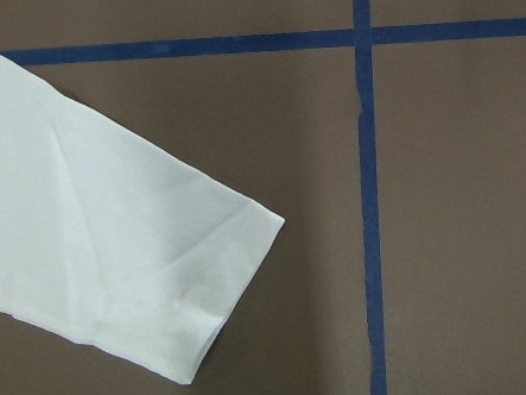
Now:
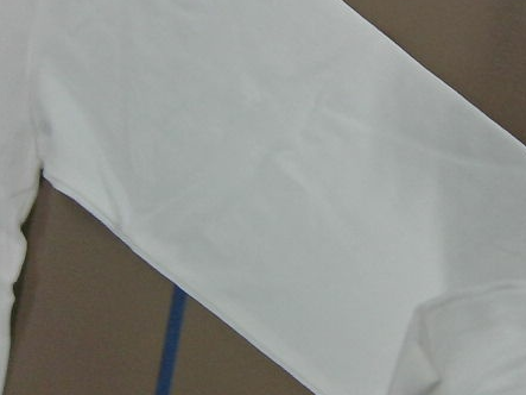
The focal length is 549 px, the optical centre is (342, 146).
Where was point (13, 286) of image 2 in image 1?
out of view
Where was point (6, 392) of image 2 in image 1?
out of view
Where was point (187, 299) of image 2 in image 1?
out of view
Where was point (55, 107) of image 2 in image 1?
out of view
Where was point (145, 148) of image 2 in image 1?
out of view
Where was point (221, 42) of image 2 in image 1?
out of view
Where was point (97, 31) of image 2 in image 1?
out of view
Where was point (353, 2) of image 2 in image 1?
out of view
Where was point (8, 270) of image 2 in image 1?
out of view
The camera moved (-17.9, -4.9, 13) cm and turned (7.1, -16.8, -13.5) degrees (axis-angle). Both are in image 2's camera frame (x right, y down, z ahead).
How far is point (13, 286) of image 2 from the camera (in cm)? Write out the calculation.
Same point in image 1: out of view, so can't triangulate
Depth by eye ~ 36.6 cm
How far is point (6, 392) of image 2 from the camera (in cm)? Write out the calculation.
Same point in image 1: out of view, so can't triangulate
Depth by eye ~ 36.2 cm
